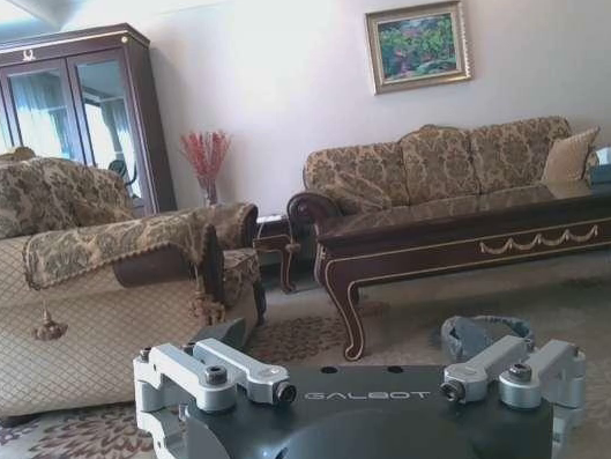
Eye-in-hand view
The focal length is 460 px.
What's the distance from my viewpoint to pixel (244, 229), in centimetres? 231.5 centimetres
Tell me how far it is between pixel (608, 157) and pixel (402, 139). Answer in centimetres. 172.2 centimetres
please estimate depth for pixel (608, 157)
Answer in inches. 77.6 inches
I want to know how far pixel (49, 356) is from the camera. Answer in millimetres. 1618 millimetres
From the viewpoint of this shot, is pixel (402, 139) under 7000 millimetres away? yes
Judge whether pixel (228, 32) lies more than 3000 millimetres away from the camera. yes
